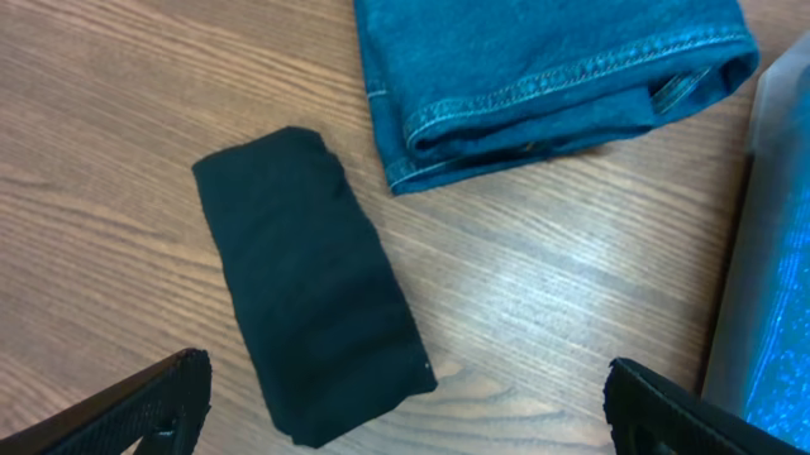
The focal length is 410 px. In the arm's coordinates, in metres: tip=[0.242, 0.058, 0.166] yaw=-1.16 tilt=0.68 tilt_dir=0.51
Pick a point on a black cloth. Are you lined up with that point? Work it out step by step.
Black cloth: at (338, 355)
Spot straight below the gripper: (423, 341)
Offset right in the picture ~ -0.047 m
Offset up in the picture ~ -0.009 m
Picture right, in the arm's axes = (cos(yaw), sin(yaw)) = (cos(-1.16), sin(-1.16)) = (0.399, -0.917)
Picture up, in the arm's axes = (-sin(yaw), cos(yaw)) = (0.917, 0.399)
Move = offset right * picture right + offset up * picture up = -0.047 * (0.399, -0.917) + (-0.009) * (0.917, 0.399) = (-0.027, 0.040) m
New position = tip + move = (0.242, 0.058) + (-0.027, 0.040) = (0.215, 0.098) m
Distance to move = sqrt((-0.027)**2 + 0.040**2) = 0.048 m
Lined up (within 0.02 m)? 0.048 >= 0.02, so no
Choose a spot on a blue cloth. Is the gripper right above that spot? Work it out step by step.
Blue cloth: at (513, 81)
Spot straight below the gripper: (423, 341)
Offset right in the picture ~ 0.049 m
Offset up in the picture ~ 0.138 m
Picture right, in the arm's axes = (cos(yaw), sin(yaw)) = (cos(-1.16), sin(-1.16)) = (0.399, -0.917)
Picture up, in the arm's axes = (-sin(yaw), cos(yaw)) = (0.917, 0.399)
Move = offset right * picture right + offset up * picture up = 0.049 * (0.399, -0.917) + 0.138 * (0.917, 0.399) = (0.146, 0.010) m
New position = tip + move = (0.242, 0.058) + (0.146, 0.010) = (0.388, 0.068) m
Distance to move = sqrt(0.146**2 + 0.010**2) = 0.146 m
Lined up (within 0.02 m)? 0.146 >= 0.02, so no
